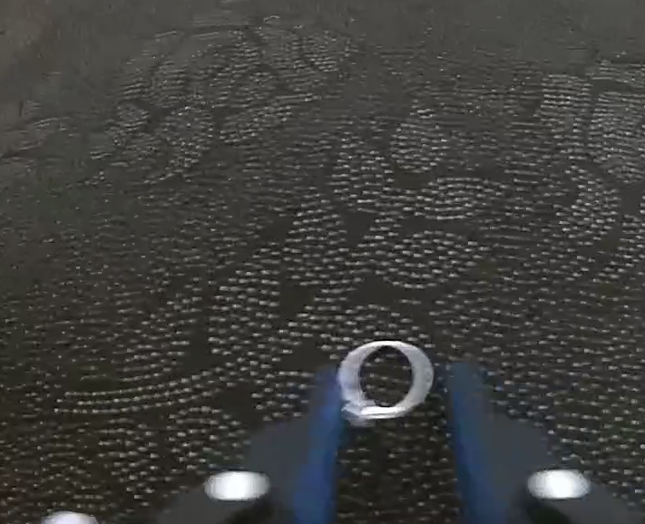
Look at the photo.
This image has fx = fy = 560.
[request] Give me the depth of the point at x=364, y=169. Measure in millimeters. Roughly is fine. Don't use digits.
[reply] One hundred sixty-three millimetres
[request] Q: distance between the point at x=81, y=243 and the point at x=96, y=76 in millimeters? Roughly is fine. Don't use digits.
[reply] Eighty-seven millimetres
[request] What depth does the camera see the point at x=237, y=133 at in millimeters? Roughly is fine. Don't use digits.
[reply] One hundred seventy-eight millimetres
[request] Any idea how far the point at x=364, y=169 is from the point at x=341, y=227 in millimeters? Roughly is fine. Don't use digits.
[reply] Twenty-one millimetres
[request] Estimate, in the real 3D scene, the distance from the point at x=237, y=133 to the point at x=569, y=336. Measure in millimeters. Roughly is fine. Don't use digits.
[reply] One hundred nineteen millimetres
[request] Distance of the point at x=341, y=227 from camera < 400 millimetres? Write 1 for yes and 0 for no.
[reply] 1
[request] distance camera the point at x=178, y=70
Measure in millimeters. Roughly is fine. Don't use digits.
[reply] Two hundred three millimetres
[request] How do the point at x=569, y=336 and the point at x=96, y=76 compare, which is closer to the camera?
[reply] The point at x=569, y=336
